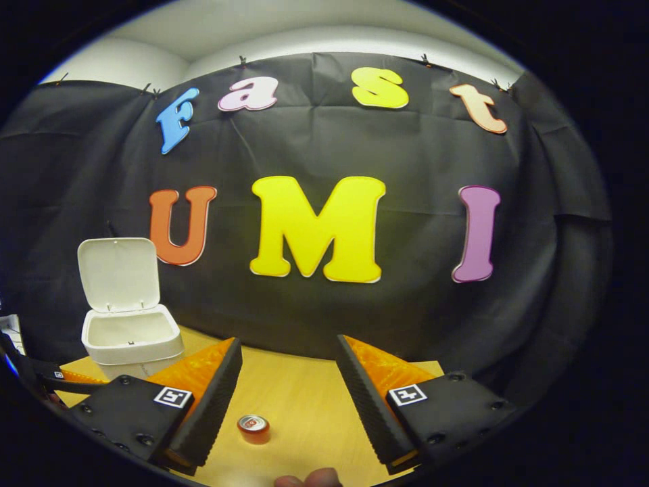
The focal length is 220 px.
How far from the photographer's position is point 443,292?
1.760 ft

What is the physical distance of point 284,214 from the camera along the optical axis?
560 millimetres

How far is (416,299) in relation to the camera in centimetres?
54.5

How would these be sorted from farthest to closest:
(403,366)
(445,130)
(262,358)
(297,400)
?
1. (262,358)
2. (445,130)
3. (297,400)
4. (403,366)

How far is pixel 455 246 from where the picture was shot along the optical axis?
0.52 metres

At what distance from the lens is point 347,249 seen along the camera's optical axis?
54.8cm

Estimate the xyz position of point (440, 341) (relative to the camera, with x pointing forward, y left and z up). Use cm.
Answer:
(56.6, -39.4, -34.9)

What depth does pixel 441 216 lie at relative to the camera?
1.709 ft

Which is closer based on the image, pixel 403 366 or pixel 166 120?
pixel 403 366

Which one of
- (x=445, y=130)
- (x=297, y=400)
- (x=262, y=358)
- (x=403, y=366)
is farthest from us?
(x=262, y=358)

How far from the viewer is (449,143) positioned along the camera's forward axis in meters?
0.51

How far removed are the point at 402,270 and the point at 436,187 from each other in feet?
0.90

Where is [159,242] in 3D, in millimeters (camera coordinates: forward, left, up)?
(592, 566, 9)

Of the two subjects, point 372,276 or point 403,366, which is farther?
point 372,276

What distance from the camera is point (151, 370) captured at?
0.769ft

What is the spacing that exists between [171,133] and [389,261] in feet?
3.04

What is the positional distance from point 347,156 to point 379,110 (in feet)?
0.75

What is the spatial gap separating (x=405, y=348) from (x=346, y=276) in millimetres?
350

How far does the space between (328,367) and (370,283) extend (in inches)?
14.22

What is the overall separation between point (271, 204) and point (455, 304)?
2.049 feet

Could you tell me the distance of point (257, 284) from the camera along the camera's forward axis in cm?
58.3

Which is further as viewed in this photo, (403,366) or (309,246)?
(309,246)

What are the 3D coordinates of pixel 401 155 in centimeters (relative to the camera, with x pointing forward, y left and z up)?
(52.9, -22.2, 27.3)
